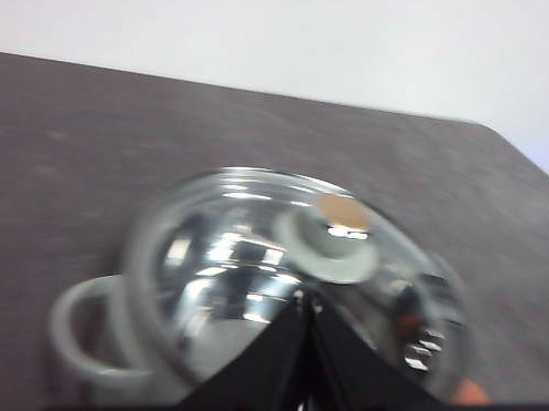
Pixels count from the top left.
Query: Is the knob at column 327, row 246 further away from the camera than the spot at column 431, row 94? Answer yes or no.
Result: no
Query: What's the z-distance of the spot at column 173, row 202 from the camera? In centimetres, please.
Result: approximately 36.5 centimetres
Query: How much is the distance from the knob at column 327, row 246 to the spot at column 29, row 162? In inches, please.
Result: approximately 15.4 inches
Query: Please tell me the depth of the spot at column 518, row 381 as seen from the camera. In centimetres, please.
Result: approximately 51.8 centimetres
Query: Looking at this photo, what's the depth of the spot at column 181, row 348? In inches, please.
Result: approximately 10.6 inches
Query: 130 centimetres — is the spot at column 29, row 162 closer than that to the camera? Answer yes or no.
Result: yes
